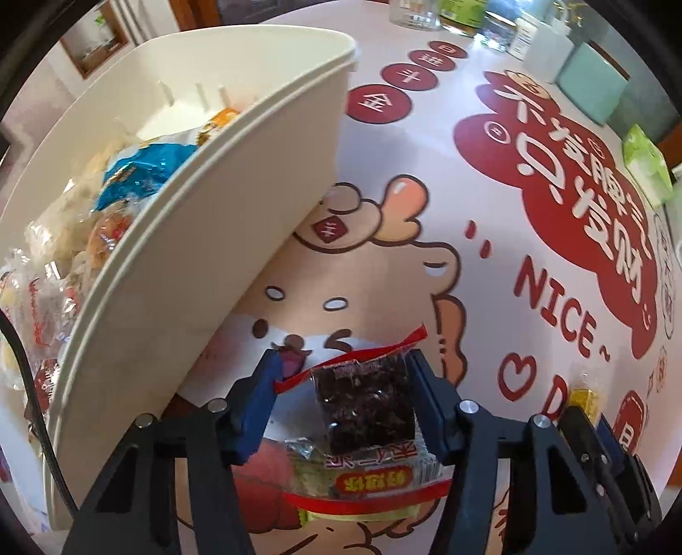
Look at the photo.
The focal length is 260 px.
In this picture, how far from the camera is the cream storage bin at (222,238)? 0.080m.
In this picture, how far from the camera is the surface at (133,167)? 0.103m.
In this picture, how far from the camera is the surface at (490,105)? 0.172m.
In this picture, how far from the camera is the surface at (294,451)? 0.102m.
In this picture, how far from the camera is the surface at (455,304)? 0.128m.
In this picture, how far from the camera is the surface at (329,187)? 0.136m.
please estimate depth for the surface at (189,296) 0.081m.
